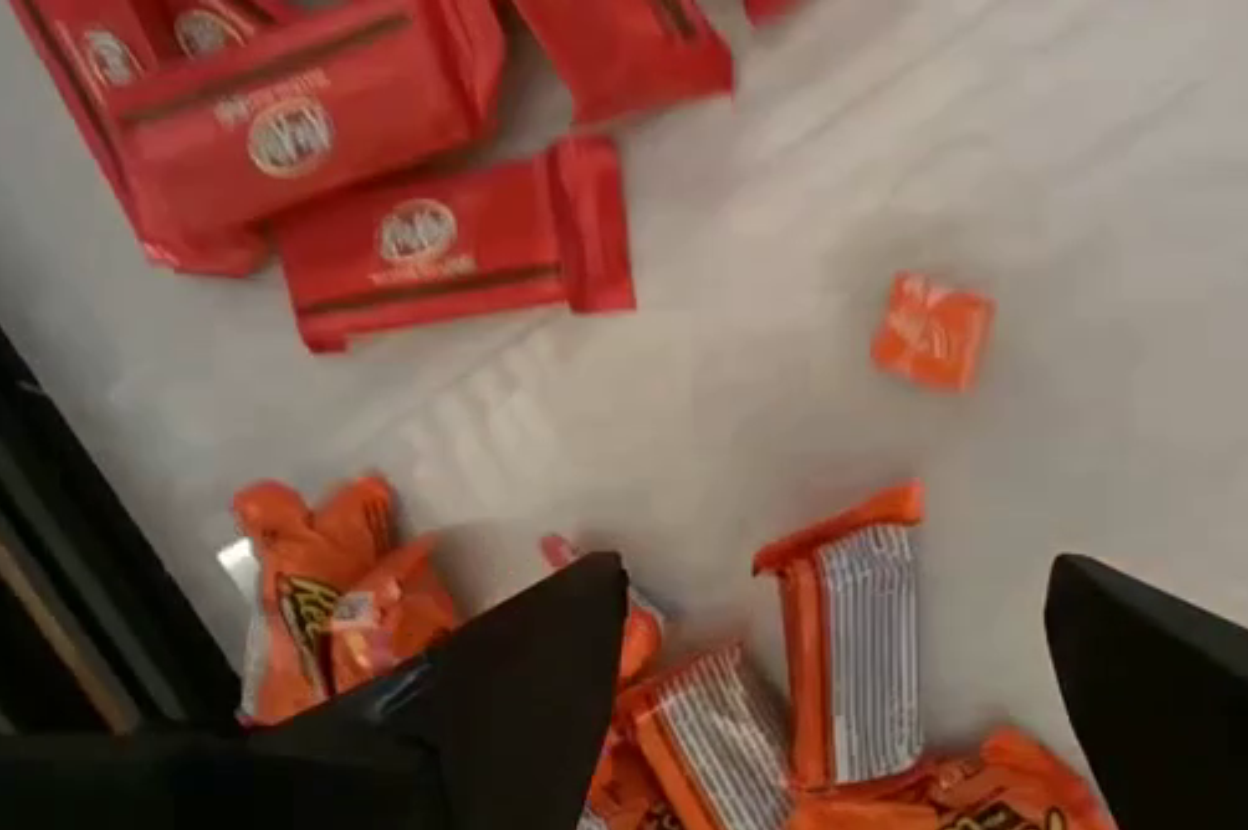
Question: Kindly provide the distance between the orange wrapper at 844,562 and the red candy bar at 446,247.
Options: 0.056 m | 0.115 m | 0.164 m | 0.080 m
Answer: 0.115 m

